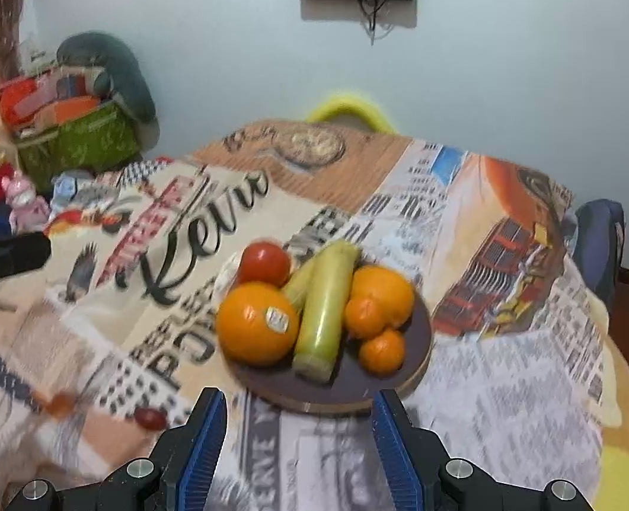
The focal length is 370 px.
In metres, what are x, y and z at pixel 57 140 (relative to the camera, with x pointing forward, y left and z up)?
(1.172, 1.021, 0.513)

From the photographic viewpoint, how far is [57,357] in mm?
275

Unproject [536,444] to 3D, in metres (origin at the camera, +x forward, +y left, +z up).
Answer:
(0.231, -0.187, -0.146)

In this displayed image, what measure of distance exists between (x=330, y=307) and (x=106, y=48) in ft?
5.235

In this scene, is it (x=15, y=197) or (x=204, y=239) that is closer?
(x=204, y=239)

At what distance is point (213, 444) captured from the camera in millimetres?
92

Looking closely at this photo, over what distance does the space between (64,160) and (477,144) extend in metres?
1.633

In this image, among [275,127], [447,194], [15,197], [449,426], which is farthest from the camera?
[15,197]

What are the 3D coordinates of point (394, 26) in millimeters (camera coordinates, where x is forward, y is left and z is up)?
(1111, -290, 828)

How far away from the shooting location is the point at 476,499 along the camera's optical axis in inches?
2.36

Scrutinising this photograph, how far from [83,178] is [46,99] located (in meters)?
0.927

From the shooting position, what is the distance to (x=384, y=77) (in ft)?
4.051

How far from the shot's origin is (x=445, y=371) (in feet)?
0.971

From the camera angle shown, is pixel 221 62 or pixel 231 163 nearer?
pixel 231 163

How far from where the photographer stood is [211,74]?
4.499ft

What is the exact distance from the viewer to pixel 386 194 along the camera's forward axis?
54.6 centimetres

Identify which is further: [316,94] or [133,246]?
[316,94]

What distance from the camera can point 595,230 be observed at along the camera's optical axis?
108.5 cm

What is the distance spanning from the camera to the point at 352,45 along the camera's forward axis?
1192mm

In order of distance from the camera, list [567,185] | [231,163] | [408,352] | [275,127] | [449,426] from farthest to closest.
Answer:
[567,185]
[275,127]
[231,163]
[408,352]
[449,426]

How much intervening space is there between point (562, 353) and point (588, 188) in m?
1.315

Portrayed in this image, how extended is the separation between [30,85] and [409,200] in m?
1.800
